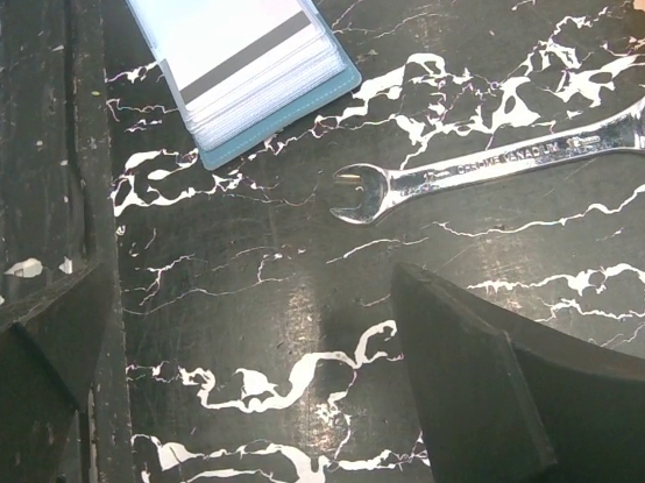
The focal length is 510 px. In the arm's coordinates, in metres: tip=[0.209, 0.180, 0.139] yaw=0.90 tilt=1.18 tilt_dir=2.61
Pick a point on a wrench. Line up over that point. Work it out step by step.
Wrench: pixel (638, 130)
Where the gripper would land: (327, 308)
Gap right in the image ≈ 0.152 m
Gap up in the image ≈ 0.076 m
Image right, in the arm's axes = (cos(yaw), sin(yaw)) = (cos(0.90), sin(0.90)) = (0.622, 0.783)
Image up, in the arm's axes = (-sin(yaw), cos(yaw)) = (-0.783, 0.622)
Move = gap right × image right + gap up × image up = 0.152 × (0.622, 0.783) + 0.076 × (-0.783, 0.622) = (0.035, 0.166) m
Goal = tip + move = (0.209, 0.180) + (0.035, 0.166) = (0.244, 0.346) m
Distance to move = √(0.035² + 0.166²) = 0.170 m
Lined up to begin with (within 0.02 m)? 0.170 ≥ 0.02, so no
